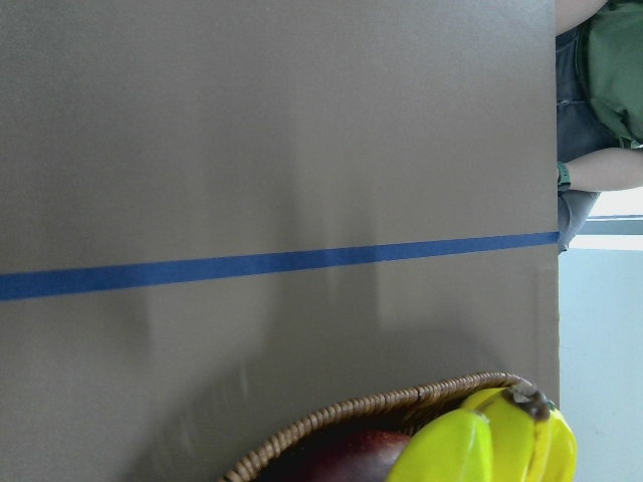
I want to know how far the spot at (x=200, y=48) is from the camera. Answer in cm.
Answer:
Estimated at 21.3 cm.
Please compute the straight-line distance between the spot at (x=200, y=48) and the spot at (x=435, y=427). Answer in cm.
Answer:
It comes to 19.1 cm.
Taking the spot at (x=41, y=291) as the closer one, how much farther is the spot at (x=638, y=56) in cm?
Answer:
Something like 72.3 cm.
